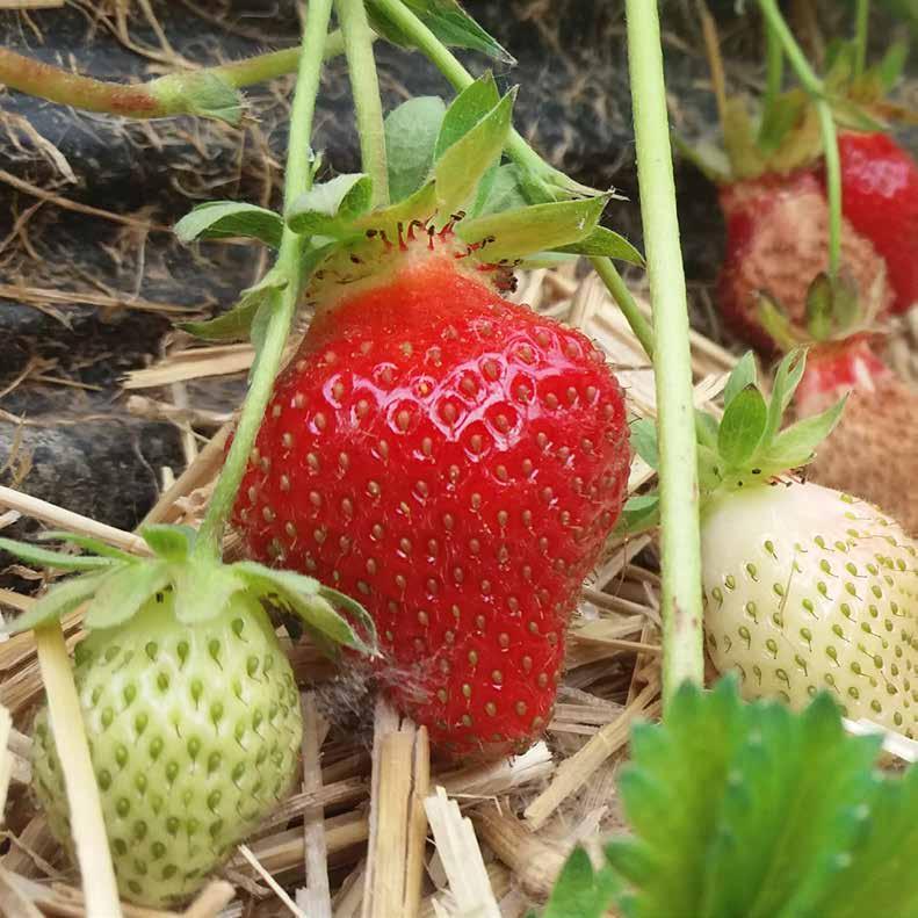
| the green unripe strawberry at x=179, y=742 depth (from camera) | 0.16 meters |
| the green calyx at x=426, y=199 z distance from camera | 0.18 meters |
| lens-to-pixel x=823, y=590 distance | 0.19 meters |
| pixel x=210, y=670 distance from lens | 0.16 meters |
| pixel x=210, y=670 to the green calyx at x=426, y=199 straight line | 0.05 meters |
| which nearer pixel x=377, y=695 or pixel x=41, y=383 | pixel x=377, y=695 |
